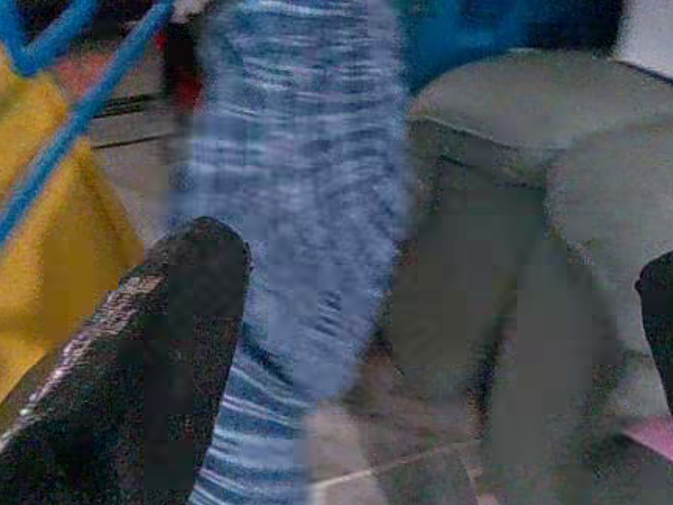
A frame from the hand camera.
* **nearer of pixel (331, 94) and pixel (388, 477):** Pixel (331, 94).
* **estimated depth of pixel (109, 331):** 0.070 m.
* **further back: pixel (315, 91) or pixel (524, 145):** Pixel (524, 145).
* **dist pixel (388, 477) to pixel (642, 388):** 0.443 m.
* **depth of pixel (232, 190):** 0.278 m.
